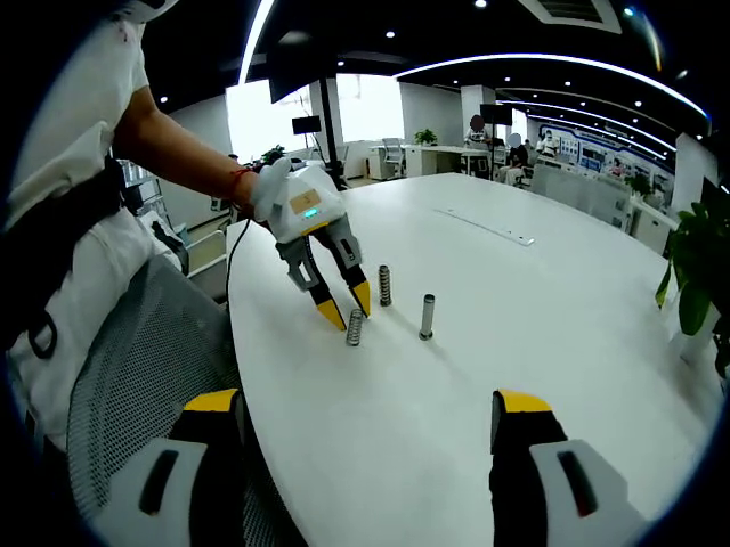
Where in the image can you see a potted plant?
(695, 274)

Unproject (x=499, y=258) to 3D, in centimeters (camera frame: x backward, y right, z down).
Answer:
(-41.4, 24.9, -4.8)

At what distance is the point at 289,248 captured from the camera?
254 mm

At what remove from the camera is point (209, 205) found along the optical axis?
3560 mm

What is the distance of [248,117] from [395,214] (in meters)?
4.387

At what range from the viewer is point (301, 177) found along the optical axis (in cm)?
19.4

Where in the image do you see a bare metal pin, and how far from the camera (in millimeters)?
(427, 316), 256 millimeters

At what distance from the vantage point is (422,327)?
27.1 cm

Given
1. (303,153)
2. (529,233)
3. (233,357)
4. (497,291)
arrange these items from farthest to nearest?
(303,153), (529,233), (497,291), (233,357)

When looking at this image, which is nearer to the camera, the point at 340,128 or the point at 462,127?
the point at 340,128

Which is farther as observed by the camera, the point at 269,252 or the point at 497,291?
the point at 269,252

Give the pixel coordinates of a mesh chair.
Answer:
(137, 376)

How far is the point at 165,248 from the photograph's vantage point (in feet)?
2.540

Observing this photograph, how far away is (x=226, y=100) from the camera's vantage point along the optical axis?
2789mm

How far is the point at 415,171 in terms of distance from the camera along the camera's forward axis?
379.7 cm

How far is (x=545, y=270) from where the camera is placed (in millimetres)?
363

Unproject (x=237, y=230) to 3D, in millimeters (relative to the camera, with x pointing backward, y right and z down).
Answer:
(-698, -433, -172)

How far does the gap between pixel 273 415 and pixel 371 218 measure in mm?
539

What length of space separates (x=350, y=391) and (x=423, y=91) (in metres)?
6.527

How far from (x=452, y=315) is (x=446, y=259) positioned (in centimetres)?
15.0
